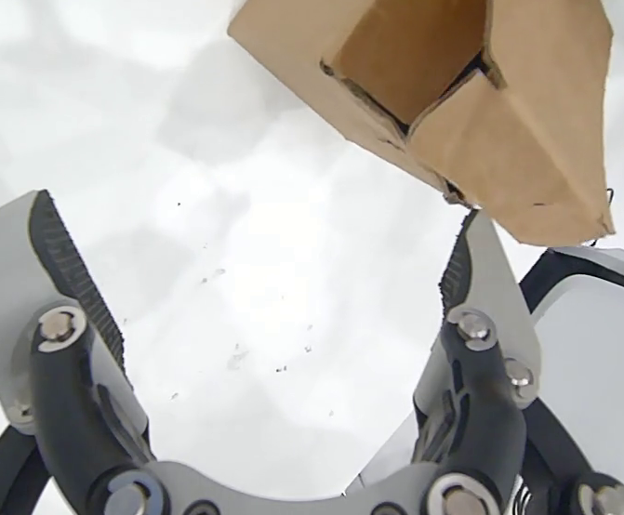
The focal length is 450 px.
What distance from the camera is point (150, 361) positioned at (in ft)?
0.77

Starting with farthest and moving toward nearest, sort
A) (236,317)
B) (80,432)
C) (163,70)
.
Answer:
(236,317) → (163,70) → (80,432)

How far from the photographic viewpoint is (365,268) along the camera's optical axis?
27.3 cm

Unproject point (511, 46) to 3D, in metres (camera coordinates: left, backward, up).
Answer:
(-0.047, -0.101, 0.050)

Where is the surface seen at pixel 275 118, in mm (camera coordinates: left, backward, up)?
(16, -194, 62)

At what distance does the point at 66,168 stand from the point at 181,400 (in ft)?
0.50

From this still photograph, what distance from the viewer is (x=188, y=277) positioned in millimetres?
219

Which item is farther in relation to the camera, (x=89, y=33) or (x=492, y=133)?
(x=89, y=33)

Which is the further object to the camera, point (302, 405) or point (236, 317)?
point (302, 405)

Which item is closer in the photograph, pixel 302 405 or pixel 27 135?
pixel 27 135

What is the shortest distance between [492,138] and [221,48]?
0.11m

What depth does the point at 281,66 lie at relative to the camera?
0.15 metres

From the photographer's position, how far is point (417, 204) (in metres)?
0.27

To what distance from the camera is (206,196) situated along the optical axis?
0.656 ft

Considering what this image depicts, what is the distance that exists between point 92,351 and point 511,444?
0.230ft

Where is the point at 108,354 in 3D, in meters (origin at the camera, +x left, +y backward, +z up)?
(0.037, -0.082, -0.018)

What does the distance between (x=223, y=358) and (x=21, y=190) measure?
0.464ft

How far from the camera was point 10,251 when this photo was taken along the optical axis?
8.2cm

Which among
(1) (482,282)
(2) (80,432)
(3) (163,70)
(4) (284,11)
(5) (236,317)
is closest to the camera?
(2) (80,432)

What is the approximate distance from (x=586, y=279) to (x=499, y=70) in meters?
0.44

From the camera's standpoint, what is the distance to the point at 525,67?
10.6cm

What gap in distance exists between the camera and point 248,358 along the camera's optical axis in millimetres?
269

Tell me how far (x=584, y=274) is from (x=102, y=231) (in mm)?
496
